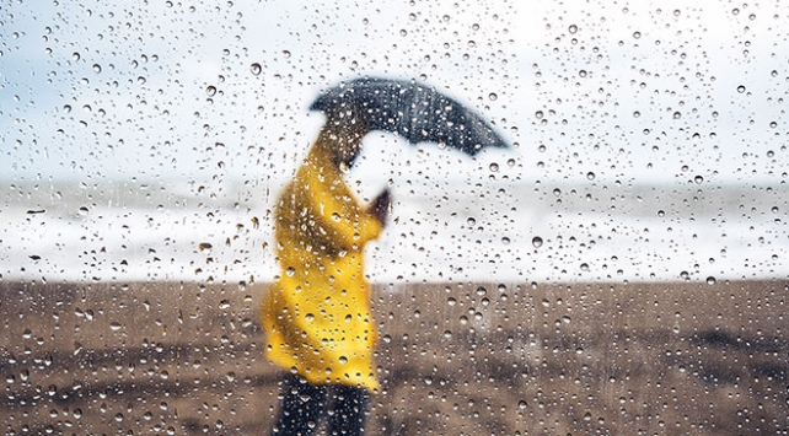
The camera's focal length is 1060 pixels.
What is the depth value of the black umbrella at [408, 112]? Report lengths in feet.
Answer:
13.6 feet
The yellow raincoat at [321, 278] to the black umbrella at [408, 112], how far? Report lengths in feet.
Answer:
2.4 feet
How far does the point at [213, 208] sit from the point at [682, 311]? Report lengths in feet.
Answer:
6.2 feet
